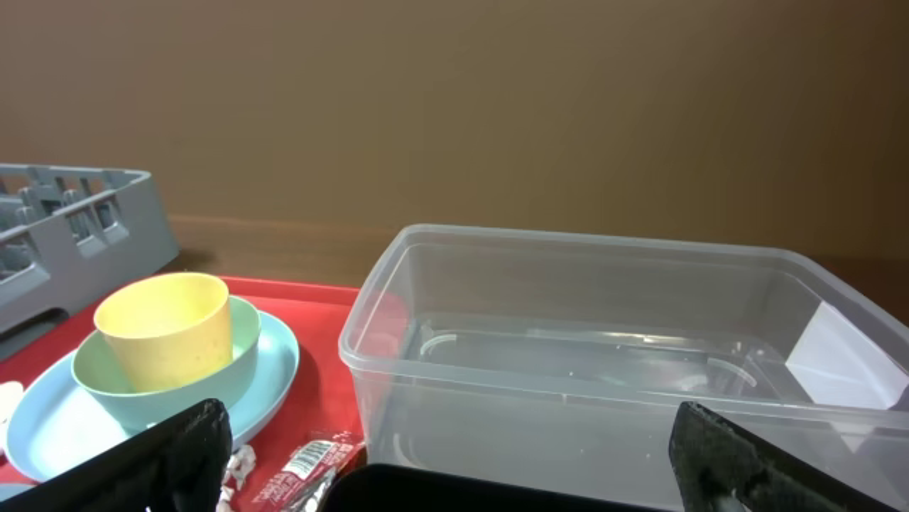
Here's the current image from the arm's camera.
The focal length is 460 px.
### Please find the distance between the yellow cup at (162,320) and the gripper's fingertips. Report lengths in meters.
0.292

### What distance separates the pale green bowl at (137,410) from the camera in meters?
0.276

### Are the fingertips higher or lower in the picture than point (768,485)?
higher

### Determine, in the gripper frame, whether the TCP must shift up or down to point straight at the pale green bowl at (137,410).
down

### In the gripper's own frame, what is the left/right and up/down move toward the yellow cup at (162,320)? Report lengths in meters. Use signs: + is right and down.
-0.197, 0.099

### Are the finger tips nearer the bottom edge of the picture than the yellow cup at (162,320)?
yes

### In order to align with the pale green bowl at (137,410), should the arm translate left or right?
left

